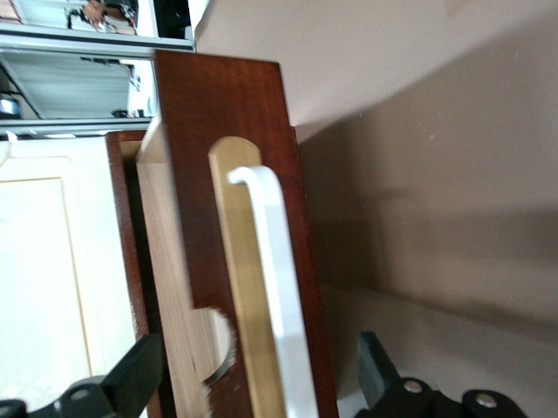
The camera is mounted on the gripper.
estimated 3D distance, the white bar handle at [271, 245] to the pale wood strip at [236, 262]: 22 mm
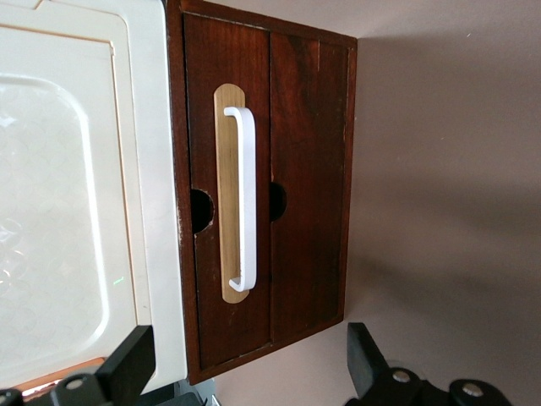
estimated 3D distance, the pale wood strip at [225, 194] to the white bar handle at [243, 198]: 30 mm
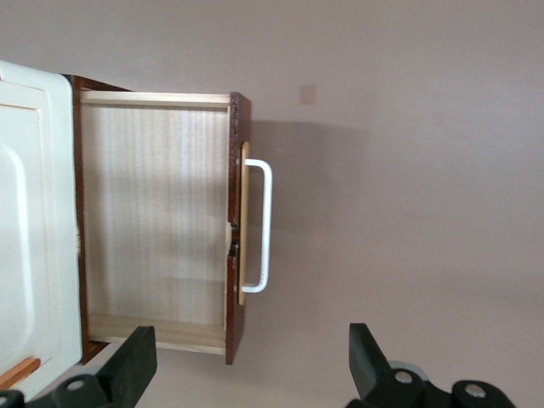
estimated 3D distance, the spot at [291, 243] to the white bar handle at [265, 226]: 133 mm
